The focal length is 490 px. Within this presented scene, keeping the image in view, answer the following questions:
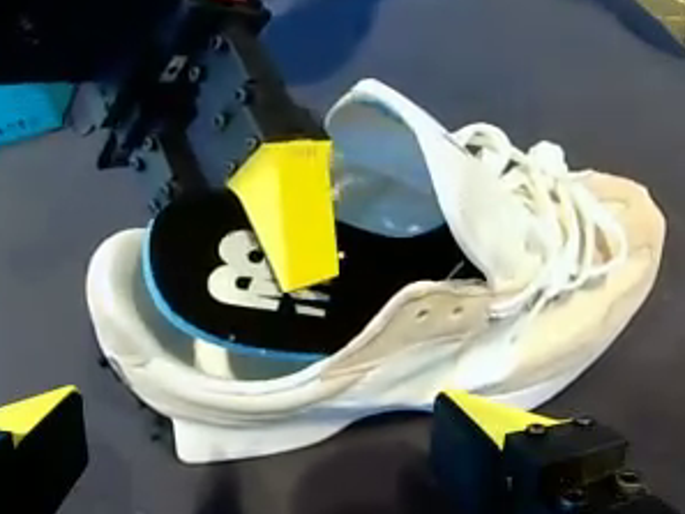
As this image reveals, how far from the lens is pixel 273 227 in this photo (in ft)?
0.446

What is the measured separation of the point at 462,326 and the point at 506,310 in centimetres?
1.6

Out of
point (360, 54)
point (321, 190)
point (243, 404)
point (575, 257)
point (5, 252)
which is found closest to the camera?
point (321, 190)

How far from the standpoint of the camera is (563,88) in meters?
0.364

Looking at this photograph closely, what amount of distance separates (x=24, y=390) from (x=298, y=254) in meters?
0.228

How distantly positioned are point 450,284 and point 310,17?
38.6 centimetres

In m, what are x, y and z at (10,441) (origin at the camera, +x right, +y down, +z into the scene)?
(-0.053, 0.033, 0.064)

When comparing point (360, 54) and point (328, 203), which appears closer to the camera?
point (328, 203)

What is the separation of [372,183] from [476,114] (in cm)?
19.9

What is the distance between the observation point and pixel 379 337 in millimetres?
155

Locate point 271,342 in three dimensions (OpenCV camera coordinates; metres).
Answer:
(-0.022, 0.027, 0.151)

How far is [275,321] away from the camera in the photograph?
155mm

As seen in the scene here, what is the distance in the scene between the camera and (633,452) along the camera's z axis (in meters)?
0.213

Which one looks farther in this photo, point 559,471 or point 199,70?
point 199,70

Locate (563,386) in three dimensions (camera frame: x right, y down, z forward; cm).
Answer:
(11.4, 6.6, 22.5)

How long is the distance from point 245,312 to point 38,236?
0.833 feet

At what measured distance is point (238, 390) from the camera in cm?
16.4

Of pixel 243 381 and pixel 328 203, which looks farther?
pixel 243 381

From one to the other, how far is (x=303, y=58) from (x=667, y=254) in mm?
333

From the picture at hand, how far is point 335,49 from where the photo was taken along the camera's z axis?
0.408 metres

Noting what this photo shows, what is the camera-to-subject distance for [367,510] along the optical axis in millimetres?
212

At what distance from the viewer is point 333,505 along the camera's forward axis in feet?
0.704

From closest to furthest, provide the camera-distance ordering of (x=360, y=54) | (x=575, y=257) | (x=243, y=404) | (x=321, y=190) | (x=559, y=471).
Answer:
(x=559, y=471)
(x=321, y=190)
(x=243, y=404)
(x=575, y=257)
(x=360, y=54)
